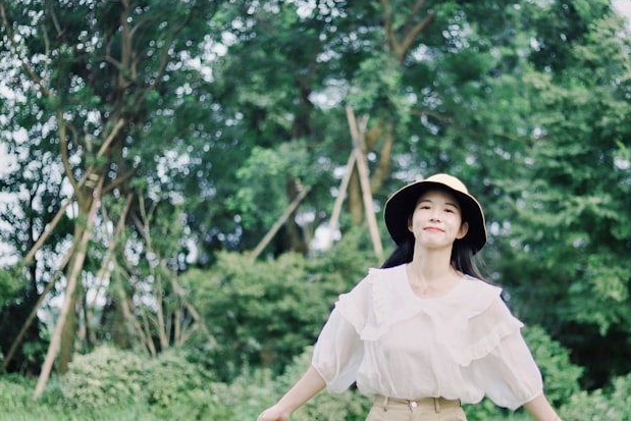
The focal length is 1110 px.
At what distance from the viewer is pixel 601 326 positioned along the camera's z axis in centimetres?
1096

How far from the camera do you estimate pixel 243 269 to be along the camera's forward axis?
1139cm

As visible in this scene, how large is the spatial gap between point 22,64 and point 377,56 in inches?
156

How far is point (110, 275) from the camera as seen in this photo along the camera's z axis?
12389 mm

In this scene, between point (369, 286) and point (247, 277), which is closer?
point (369, 286)

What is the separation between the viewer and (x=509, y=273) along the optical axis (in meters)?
13.6

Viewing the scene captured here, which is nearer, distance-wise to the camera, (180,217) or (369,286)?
(369,286)

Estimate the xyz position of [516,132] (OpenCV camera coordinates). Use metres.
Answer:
(2.48, -0.97, 13.61)

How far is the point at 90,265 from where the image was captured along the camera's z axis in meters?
12.8

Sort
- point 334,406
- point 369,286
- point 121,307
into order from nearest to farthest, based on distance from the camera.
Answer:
point 369,286, point 334,406, point 121,307

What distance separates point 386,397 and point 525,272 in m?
10.2

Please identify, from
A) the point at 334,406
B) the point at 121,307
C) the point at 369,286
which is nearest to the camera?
the point at 369,286

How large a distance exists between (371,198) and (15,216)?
4.21 meters

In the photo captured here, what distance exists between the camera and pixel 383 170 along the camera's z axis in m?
13.4

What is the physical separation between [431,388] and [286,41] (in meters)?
10.3

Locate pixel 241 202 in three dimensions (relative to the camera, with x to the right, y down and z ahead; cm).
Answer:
(-89, -10, 1330)

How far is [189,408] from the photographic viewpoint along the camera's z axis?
10.8 meters

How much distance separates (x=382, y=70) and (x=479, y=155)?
76.1 inches

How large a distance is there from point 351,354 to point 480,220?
615 mm

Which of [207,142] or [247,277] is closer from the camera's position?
[247,277]

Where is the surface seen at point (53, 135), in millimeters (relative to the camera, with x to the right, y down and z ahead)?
(-3094, -888, 13341)

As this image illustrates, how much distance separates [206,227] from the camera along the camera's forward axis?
14.0m

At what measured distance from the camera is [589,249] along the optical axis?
11162mm
